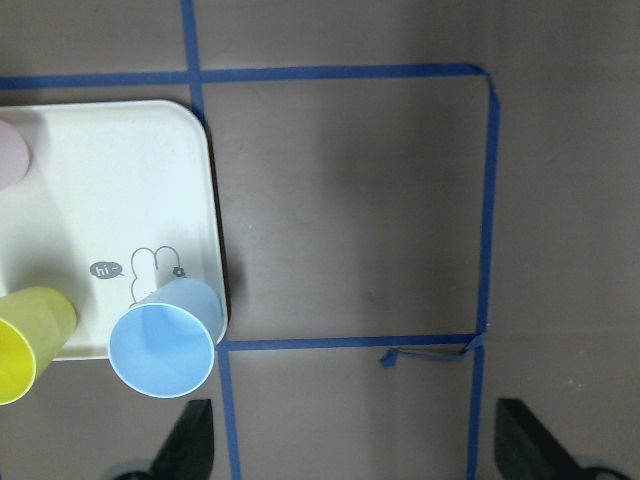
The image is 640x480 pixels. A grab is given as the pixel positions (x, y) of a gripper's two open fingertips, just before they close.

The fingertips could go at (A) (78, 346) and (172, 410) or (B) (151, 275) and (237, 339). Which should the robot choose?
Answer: B

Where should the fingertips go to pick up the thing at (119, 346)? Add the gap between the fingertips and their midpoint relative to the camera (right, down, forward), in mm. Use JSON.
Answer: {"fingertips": [[116, 314], [227, 348]], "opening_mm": 89, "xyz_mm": [-116, 70, 361]}

